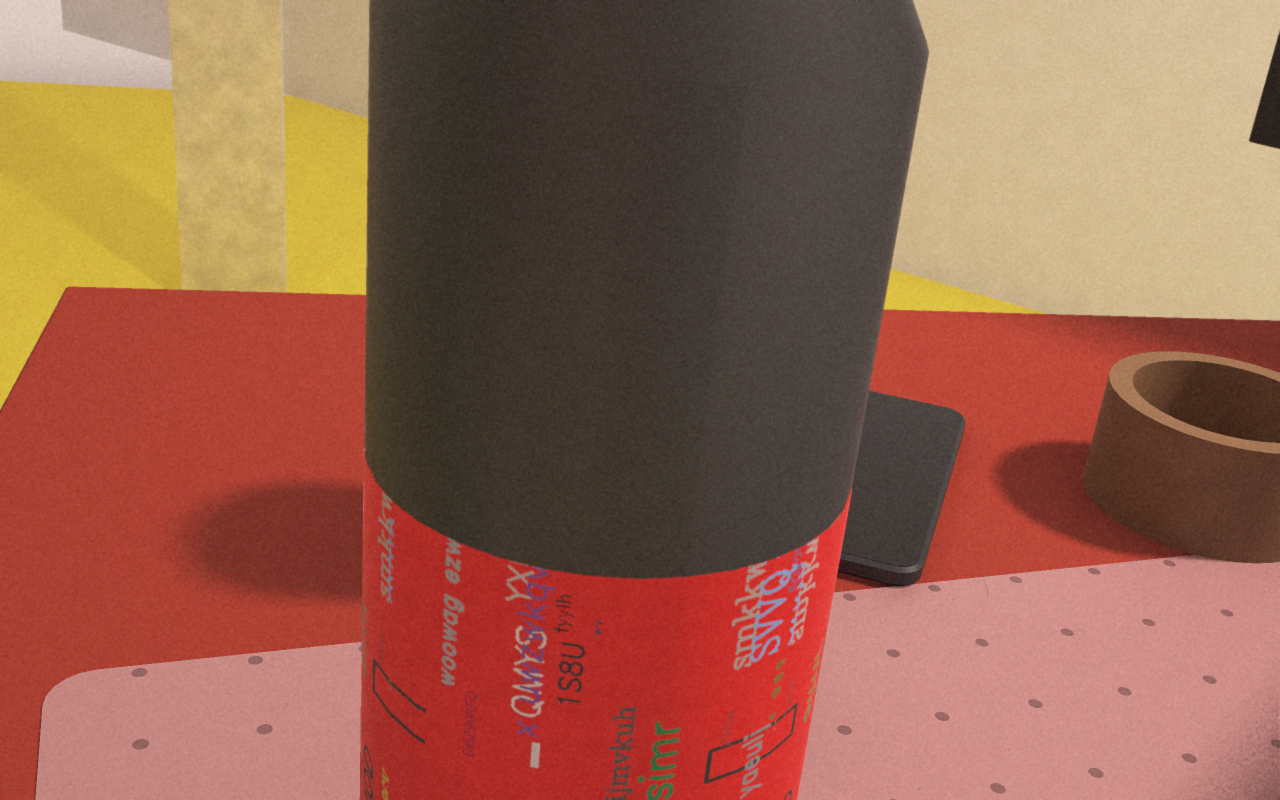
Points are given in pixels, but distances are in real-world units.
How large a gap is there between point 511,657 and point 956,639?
0.968 ft

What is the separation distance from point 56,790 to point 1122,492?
0.40m

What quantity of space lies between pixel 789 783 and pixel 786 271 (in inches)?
4.31

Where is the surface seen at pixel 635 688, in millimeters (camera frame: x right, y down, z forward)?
(-1, 46, 232)

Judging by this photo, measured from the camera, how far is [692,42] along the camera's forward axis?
0.19m

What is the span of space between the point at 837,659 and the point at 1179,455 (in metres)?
0.17

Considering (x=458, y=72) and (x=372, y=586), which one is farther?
(x=372, y=586)

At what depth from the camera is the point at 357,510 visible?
53.5 cm

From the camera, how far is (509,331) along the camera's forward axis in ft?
0.68

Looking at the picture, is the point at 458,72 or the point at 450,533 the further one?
the point at 450,533

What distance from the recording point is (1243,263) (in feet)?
10.41

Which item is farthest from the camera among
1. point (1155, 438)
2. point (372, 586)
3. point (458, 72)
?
point (1155, 438)

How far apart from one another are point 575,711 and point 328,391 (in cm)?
41.2

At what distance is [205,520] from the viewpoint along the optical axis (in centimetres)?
51.9

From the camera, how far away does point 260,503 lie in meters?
0.53

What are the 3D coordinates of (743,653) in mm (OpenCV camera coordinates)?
(17, 42, 237)

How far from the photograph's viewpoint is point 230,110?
288.8 centimetres

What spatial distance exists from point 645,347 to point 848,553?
1.088 ft

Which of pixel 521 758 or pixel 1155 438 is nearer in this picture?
pixel 521 758

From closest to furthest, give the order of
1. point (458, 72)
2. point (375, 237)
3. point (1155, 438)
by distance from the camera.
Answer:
point (458, 72)
point (375, 237)
point (1155, 438)

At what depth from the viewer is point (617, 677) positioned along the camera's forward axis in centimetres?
23.1

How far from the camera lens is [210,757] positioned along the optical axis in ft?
1.33

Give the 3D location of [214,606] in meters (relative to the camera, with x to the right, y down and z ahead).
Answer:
(-0.139, 0.068, 0.472)
